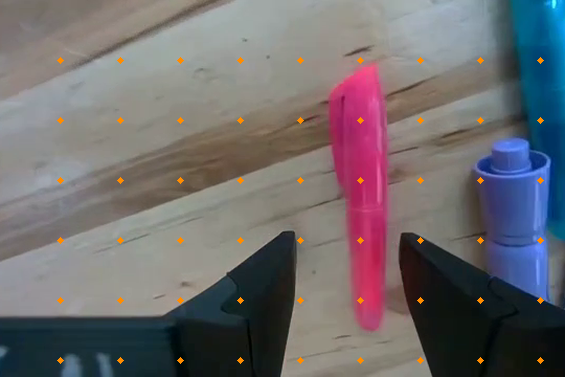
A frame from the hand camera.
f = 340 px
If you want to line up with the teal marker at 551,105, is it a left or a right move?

right

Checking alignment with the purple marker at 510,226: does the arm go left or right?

right

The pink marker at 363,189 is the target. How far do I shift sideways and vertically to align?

0.1 inches right, 0.9 inches up

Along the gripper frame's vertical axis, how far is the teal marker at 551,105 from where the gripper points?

1.8 inches up

